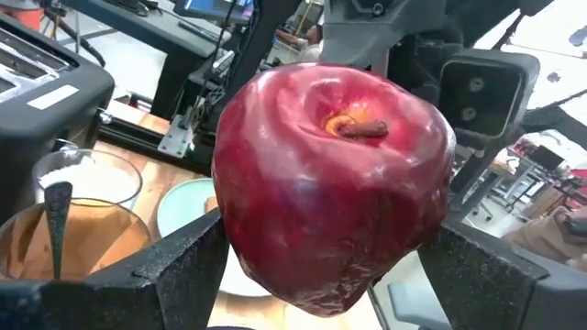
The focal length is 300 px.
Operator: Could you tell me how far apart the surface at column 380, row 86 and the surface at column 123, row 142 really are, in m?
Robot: Measured in 3D, the distance from the surface at column 380, row 86 to the surface at column 123, row 142 is 0.597m.
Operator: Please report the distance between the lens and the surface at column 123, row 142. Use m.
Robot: The depth of the surface at column 123, row 142 is 0.568m.
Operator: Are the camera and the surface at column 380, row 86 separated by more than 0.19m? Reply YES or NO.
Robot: NO
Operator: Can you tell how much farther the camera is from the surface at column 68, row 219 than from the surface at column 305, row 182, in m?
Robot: Relative to the camera, the surface at column 68, row 219 is deeper than the surface at column 305, row 182 by 0.156m.
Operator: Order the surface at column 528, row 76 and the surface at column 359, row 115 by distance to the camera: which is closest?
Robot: Weighing the surface at column 528, row 76 against the surface at column 359, row 115 for camera distance, the nearer is the surface at column 359, row 115.
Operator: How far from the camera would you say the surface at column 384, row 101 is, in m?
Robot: The z-distance from the camera to the surface at column 384, row 101 is 0.087m.
